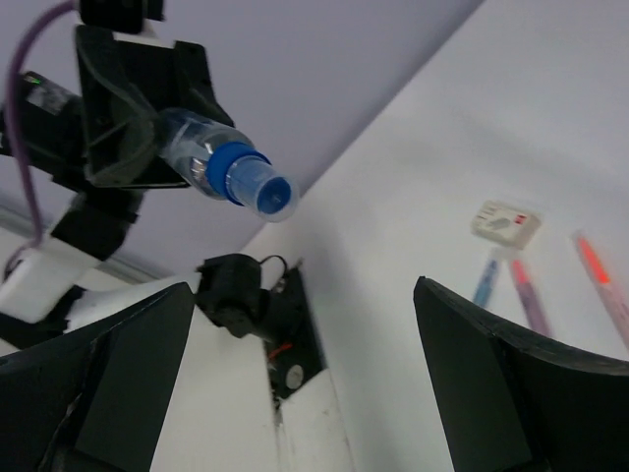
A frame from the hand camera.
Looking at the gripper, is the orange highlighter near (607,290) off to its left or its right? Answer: Going by the photo, right.
